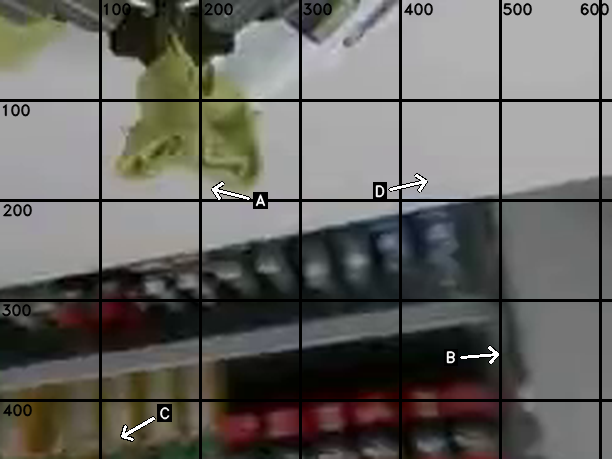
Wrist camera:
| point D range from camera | 60 cm. |
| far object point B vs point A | Point B. |
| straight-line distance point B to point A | 84 cm. |
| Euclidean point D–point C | 96 cm. |
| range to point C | 138 cm. |
